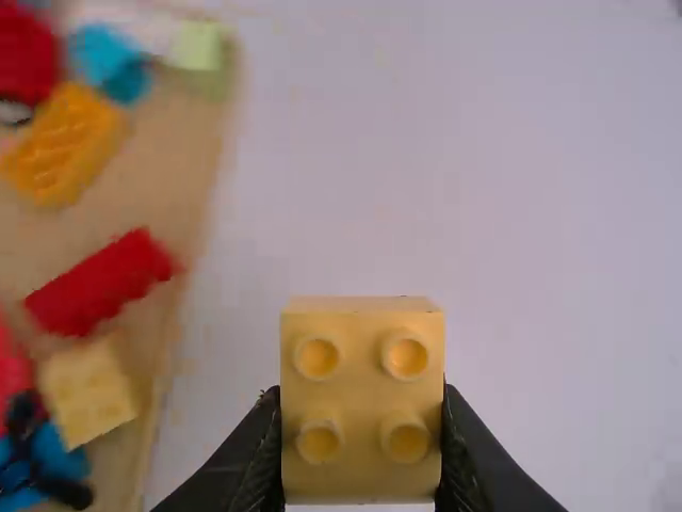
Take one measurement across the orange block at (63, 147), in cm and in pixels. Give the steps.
Real size ≈ 7.2 cm
Edges: (23, 197), (105, 97)
Apparent size = sqrt((105 - 23)^2 + (197 - 97)^2) = 129 px
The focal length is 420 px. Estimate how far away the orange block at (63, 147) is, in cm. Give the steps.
Depth = focal length * real size / apparent size = 420 * 7.2 / 129 = 23.4 cm
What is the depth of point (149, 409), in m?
0.222
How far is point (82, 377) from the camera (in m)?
0.200
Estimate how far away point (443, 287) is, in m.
0.263
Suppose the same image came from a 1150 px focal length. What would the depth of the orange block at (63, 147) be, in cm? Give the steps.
Depth = focal length * real size / apparent size = 1150 * 7.2 / 129 = 64.2 cm
